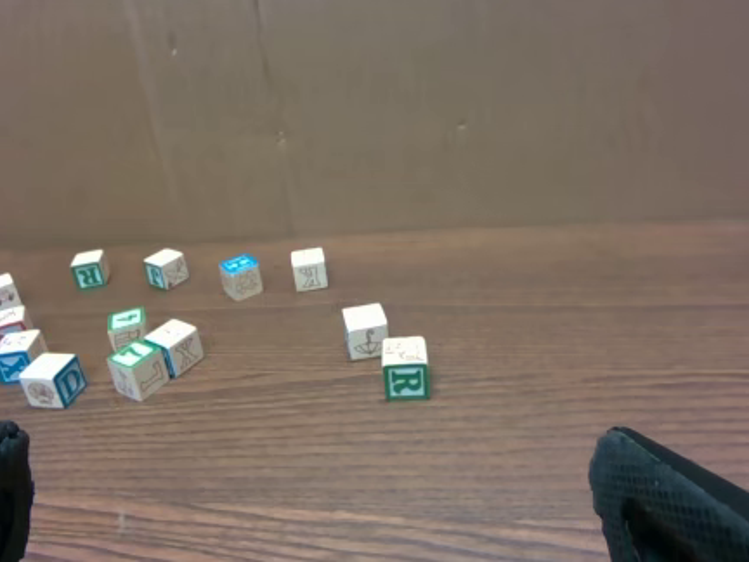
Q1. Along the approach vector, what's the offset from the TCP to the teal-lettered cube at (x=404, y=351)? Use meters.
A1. 0.243 m

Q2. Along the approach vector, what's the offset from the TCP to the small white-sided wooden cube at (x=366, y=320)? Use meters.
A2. 0.288 m

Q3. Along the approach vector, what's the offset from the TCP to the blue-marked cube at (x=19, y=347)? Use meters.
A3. 0.303 m

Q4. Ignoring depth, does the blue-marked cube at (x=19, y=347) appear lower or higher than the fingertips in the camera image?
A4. higher

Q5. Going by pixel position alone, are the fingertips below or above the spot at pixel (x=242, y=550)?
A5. above

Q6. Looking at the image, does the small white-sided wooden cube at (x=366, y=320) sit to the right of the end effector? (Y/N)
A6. Y

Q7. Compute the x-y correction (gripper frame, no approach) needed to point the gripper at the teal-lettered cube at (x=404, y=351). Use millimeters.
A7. right by 52 mm, down by 149 mm

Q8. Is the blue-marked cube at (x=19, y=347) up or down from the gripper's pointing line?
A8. down

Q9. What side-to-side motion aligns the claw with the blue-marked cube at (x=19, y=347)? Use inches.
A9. left by 9.8 in

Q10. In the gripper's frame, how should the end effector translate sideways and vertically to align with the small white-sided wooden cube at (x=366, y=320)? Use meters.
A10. right by 0.030 m, down by 0.152 m

